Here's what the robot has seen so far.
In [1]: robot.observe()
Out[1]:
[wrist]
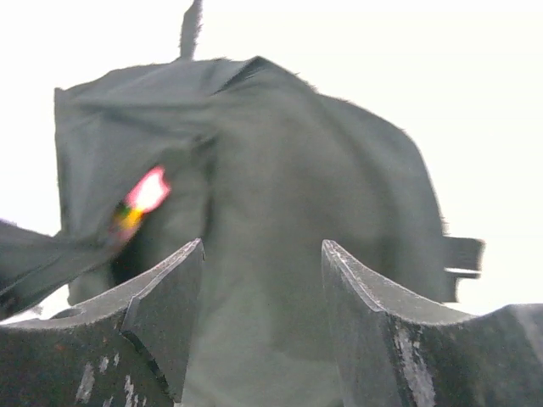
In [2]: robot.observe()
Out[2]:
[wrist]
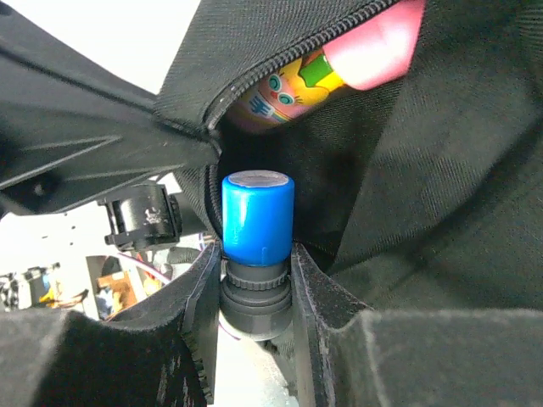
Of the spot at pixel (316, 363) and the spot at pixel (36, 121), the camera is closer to the spot at pixel (316, 363).
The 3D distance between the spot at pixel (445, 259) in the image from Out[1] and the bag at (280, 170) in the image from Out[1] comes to 15.2cm.
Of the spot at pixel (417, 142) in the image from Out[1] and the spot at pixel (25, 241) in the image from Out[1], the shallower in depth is the spot at pixel (25, 241) in the image from Out[1].
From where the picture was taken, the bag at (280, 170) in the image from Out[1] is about 26.5cm away.
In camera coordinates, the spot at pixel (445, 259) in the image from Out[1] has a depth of 26.7cm.
